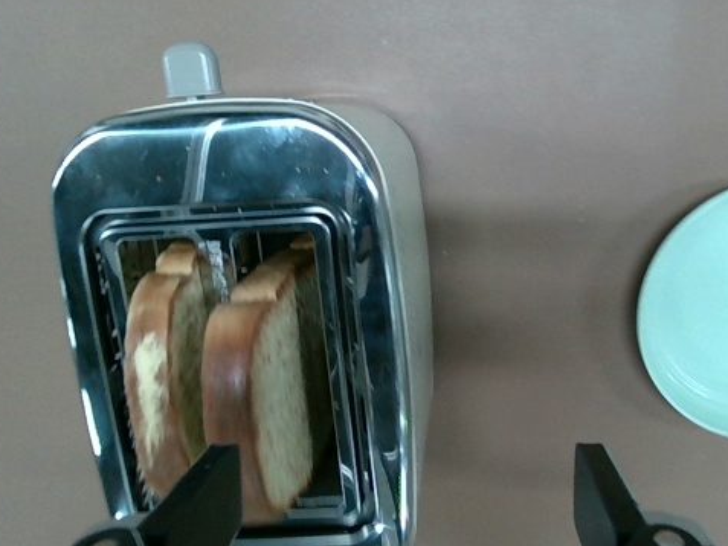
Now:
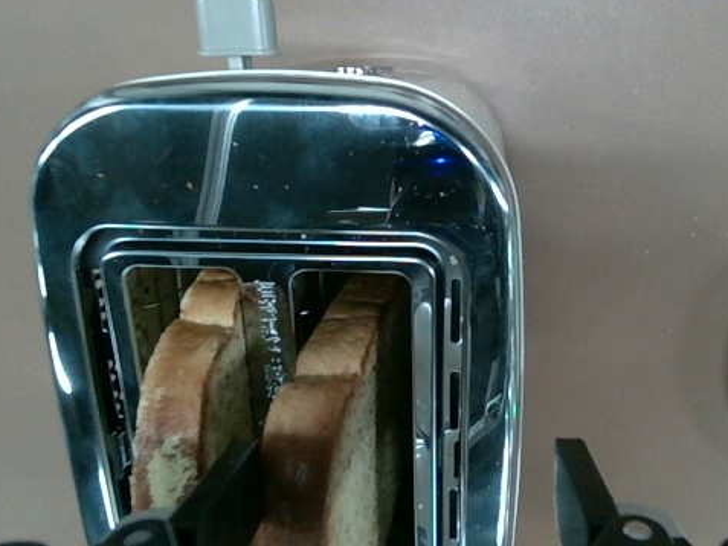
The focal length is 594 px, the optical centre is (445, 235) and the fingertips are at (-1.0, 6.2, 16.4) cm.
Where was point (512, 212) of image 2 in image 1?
[377, 183]
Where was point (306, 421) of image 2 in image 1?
[233, 324]
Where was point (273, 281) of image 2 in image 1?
[219, 240]
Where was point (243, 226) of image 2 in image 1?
[196, 204]
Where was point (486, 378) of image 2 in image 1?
[370, 301]
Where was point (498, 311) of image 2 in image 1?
[375, 253]
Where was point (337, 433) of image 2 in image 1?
[257, 334]
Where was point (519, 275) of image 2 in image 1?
[391, 229]
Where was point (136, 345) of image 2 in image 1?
[126, 297]
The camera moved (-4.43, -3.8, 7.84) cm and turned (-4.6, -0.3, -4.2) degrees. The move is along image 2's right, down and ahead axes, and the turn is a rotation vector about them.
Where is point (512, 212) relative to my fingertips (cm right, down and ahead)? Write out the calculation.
Match in image 1: (377, 183)
Lens distortion: small
With the camera's turn undone = (377, 183) rotated by (4.6, 0.3, 4.2) degrees = (385, 130)
Disparity in x = 385 - 512 = -127 px
Pixels from centre = 385 - 445 = -60 px
Depth = (focal length * move right - pixels from centre * move ahead) / disparity = (594 * (-4.43) - (-60) * 7.84) / (-127) = (-2631.42 - (-470.4)) / (-127) = -2161.02 / (-127) = 17.0 cm
Right of the camera = (x - centre x) * depth / focal length = (512 - 445) * 17.0 / 594 = 1.9 cm
Down from the camera = (y - centre y) * depth / focal length = (212 - 235) * 17.0 / 594 = -0.7 cm
From the fingertips = (right, down, depth) - fingertips = (1.9, -0.7, 17.0) - (-1.0, 6.2, 16.4) = (2.9, -6.9, 0.6) cm
Between the fingers? no
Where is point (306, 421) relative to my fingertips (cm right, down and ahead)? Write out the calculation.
Match in image 1: (233, 324)
Lens distortion: small
With the camera's turn undone = (233, 324) rotated by (4.6, 0.3, 4.2) degrees = (234, 260)
Disparity in y = 260 - 421 = -161 px
Pixels from centre = 260 - 235 = 25 px
Depth = (focal length * move down - pixels from centre * move ahead) / disparity = (594 * (-3.8) - 25 * 7.84) / (-161) = (-2257.2 - 196) / (-161) = -2453.2 / (-161) = 15.2 cm
Right of the camera = (x - centre x) * depth / focal length = (306 - 445) * 15.2 / 594 = -3.6 cm
Down from the camera = (y - centre y) * depth / focal length = (421 - 235) * 15.2 / 594 = 4.8 cm
From the fingertips = (right, down, depth) - fingertips = (-3.6, 4.8, 15.2) - (-1.0, 6.2, 16.4) = (-2.6, -1.4, -1.2) cm
Between the fingers? maybe
